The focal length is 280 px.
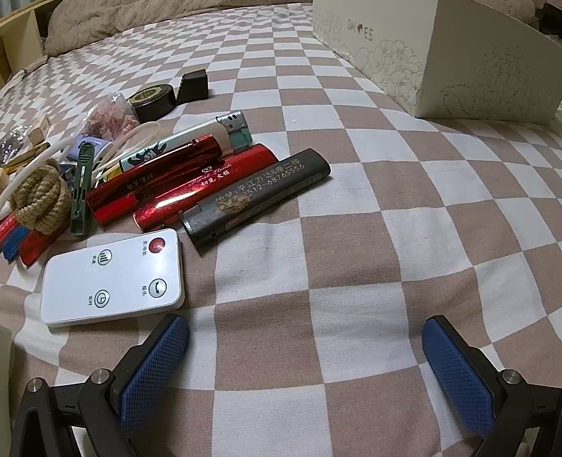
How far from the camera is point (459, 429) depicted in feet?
0.193

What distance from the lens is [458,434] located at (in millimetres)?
58

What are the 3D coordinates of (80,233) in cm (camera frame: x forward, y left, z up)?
(12.6, 11.4, -0.2)

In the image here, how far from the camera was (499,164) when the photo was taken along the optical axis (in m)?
0.154

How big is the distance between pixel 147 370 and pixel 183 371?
0.056 feet

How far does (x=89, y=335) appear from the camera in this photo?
91 millimetres

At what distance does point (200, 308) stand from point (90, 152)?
11.1cm

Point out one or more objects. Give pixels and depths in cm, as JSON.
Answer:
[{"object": "white remote", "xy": [114, 284], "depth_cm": 10.2}]

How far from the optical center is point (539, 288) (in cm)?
8.9

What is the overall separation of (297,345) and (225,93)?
21.8 centimetres

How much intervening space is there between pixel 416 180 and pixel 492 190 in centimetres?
5.5

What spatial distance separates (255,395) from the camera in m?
0.078

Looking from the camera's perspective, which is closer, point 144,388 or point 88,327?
point 144,388

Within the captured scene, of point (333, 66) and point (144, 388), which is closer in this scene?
point (144, 388)

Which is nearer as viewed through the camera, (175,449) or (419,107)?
(175,449)

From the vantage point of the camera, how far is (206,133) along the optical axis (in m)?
0.150

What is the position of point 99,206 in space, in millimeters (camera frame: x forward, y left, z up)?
(129, 102, 13)

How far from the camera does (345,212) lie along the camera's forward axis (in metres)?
0.129
